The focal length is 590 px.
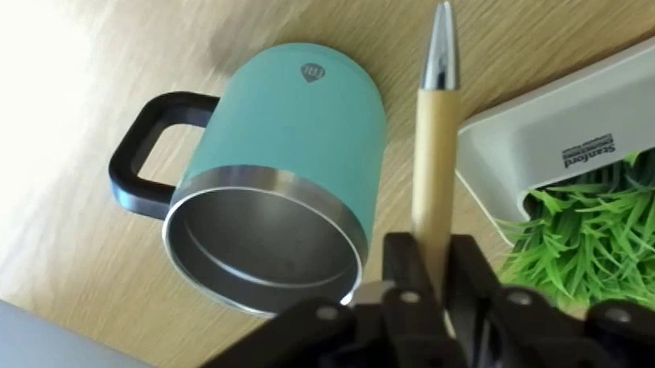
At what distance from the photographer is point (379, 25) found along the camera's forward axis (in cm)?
29.0

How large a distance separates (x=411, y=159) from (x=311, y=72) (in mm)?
95

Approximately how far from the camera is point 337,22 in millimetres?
293

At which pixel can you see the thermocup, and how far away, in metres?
[304, 121], 0.258 metres

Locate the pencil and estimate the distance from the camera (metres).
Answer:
(433, 176), 0.160 metres

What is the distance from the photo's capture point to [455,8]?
0.911 ft

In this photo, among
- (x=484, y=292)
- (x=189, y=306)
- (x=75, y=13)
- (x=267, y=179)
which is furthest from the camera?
(x=189, y=306)

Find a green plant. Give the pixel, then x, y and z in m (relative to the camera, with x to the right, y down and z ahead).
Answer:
[648, 232], at (0.144, 0.022, 0.263)

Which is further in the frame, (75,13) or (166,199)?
(75,13)

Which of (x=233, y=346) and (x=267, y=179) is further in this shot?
(x=267, y=179)

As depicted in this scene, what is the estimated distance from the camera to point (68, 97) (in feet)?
1.17

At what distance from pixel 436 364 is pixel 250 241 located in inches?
8.00

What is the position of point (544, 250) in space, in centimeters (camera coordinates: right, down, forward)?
(10.2, 3.1, 27.6)

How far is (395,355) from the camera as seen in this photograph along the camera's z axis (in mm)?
99

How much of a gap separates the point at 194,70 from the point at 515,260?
0.651 ft

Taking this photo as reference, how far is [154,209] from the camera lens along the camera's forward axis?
0.27 metres

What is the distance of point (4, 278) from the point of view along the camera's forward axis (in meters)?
0.52

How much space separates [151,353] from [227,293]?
0.33m

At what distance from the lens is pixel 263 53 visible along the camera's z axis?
30.5cm

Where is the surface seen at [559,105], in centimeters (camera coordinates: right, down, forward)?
(11.6, -3.9, 29.5)
